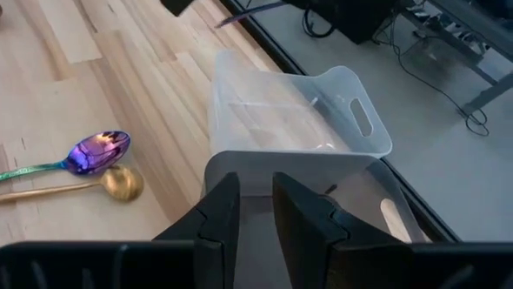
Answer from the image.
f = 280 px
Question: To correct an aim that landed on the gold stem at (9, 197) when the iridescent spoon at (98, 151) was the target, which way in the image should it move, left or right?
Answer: right

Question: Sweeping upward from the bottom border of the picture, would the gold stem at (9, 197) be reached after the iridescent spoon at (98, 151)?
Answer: no

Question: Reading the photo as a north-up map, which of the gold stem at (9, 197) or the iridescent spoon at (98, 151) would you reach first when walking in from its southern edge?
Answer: the gold stem

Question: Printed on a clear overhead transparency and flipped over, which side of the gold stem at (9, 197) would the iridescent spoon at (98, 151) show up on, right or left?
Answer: left

